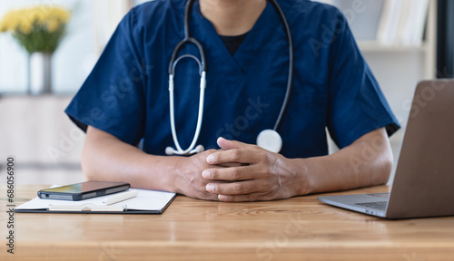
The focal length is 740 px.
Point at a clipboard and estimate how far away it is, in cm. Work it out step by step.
Position in the image: (98, 207)
Opposite edges: (14, 209), (171, 202)
Size in the image = √((171 - 14)² + (209 - 202)²) = 157 px
True size ≈ 23.1 cm
Distance from the camera = focal length × true size / size in the image = 740 × 23.1 / 157 = 108.9 cm
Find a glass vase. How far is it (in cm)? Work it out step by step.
Position in the image: (40, 73)
Opposite edges: (39, 94), (40, 53)
Size in the image = √((40 - 39)² + (94 - 53)²) = 41 px
True size ≈ 14.1 cm
Distance from the camera = focal length × true size / size in the image = 740 × 14.1 / 41 = 254.5 cm
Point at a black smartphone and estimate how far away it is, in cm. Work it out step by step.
Position in the image: (83, 190)
Opposite edges: (38, 195), (130, 185)
Size in the image = √((130 - 38)² + (195 - 185)²) = 93 px
True size ≈ 14.5 cm
Distance from the camera = focal length × true size / size in the image = 740 × 14.5 / 93 = 115.4 cm
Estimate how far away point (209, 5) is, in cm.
155.1
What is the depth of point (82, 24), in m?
2.694
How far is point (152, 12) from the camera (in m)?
1.559
